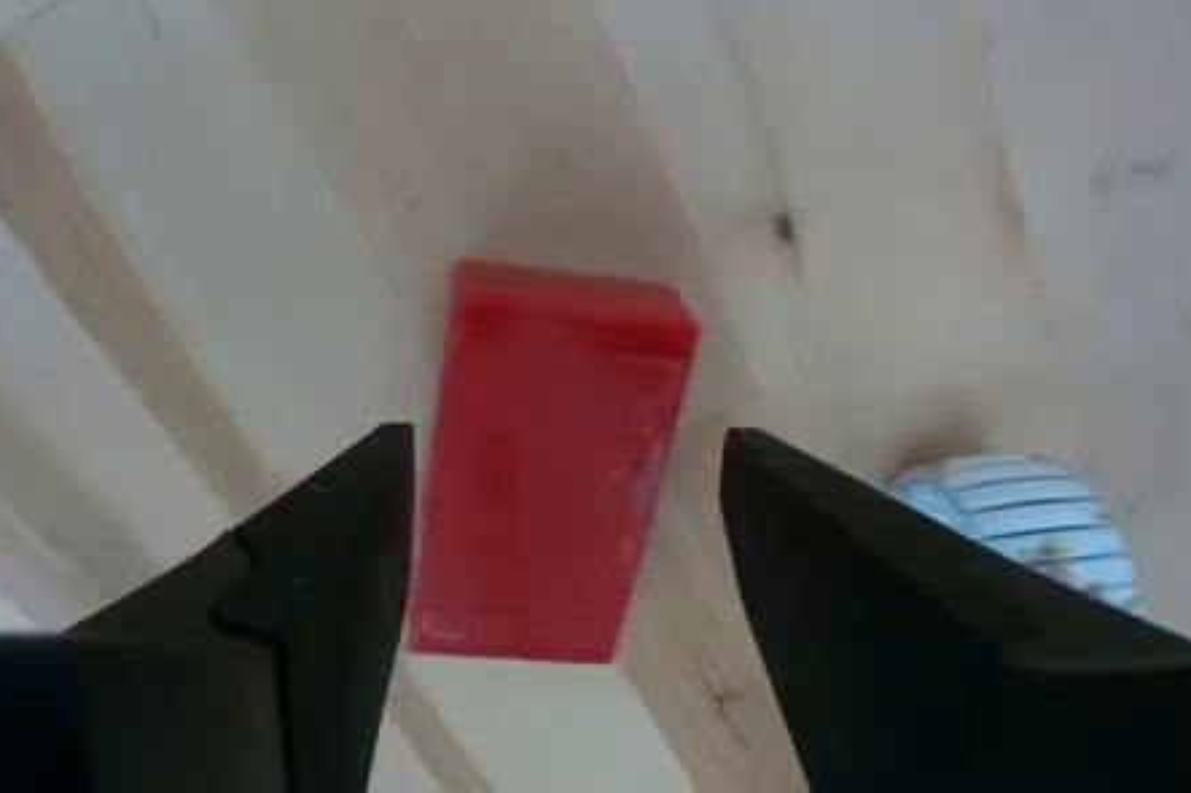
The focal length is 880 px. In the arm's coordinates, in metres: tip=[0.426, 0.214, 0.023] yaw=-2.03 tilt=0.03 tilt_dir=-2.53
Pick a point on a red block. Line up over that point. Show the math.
Red block: at (549, 466)
Where the gripper would land: (562, 410)
Gap right in the image ≈ -0.001 m
Gap up in the image ≈ -0.009 m
Image right, in the arm's axes = (cos(yaw), sin(yaw)) = (cos(-2.03), sin(-2.03)) = (-0.443, -0.896)
Image up, in the arm's axes = (-sin(yaw), cos(yaw)) = (0.896, -0.443)
Move = gap right * image right + gap up * image up = -0.001 * (-0.443, -0.896) + (-0.009) * (0.896, -0.443) = (-0.008, 0.005) m
Target = tip + move = (0.426, 0.214) + (-0.008, 0.005) = (0.418, 0.219) m
Length of the move = sqrt((-0.008)^2 + 0.005^2) = 0.009 m
Lined up already (within 0.02 m)? 0.009 < 0.02, so yes
